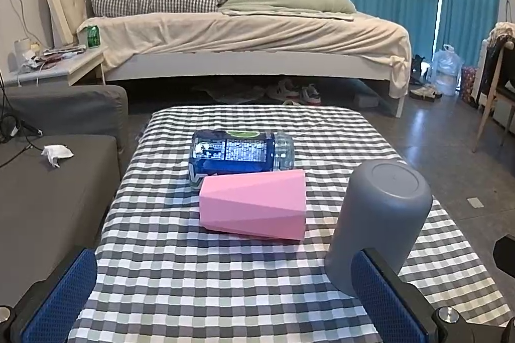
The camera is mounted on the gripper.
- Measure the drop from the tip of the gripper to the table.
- 12.0 cm
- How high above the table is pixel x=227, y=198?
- 4.6 cm
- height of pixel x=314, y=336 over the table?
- 0.0 cm
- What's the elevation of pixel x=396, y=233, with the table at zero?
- 7.6 cm
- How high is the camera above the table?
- 21.8 cm
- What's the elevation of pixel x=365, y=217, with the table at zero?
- 8.1 cm
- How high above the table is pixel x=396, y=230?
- 7.9 cm
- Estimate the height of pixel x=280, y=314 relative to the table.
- 0.0 cm
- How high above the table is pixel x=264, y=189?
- 5.6 cm
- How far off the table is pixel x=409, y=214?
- 9.2 cm
